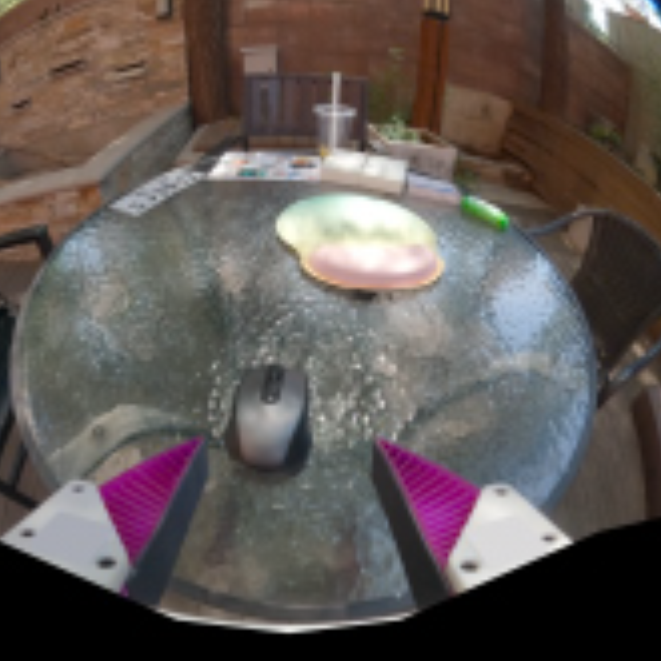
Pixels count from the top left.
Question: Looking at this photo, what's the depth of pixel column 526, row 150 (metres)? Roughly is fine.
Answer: Roughly 2.74 m.

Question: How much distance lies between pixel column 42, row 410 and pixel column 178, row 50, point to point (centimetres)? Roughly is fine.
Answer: Looks like 335 cm.

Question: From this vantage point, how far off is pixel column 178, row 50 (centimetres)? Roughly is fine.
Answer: Estimated at 212 cm.

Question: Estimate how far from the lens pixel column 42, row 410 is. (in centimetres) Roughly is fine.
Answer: The depth is 23 cm.

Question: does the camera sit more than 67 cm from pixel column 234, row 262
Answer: nope

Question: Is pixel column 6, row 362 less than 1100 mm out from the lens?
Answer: yep

